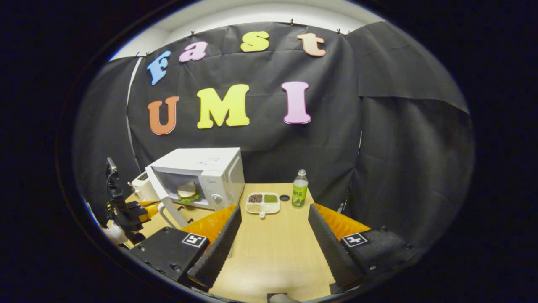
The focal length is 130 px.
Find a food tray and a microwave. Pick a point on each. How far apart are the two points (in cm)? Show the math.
Food tray: at (270, 207), depth ≈ 59.9 cm
Microwave: at (206, 168), depth ≈ 46.3 cm
Offset in the image plane ≈ 32.7 cm
Depth offset = 59.9 - 46.3 = 13.6 cm
Distance = √(offset in the image plane² + depth offset²) = √(32.7² + 13.6²) = 35.4 cm
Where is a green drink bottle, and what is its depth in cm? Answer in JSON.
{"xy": [299, 182], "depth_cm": 54.8}
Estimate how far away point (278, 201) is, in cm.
64.5
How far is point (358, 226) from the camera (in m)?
0.081
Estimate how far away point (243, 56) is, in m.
0.666
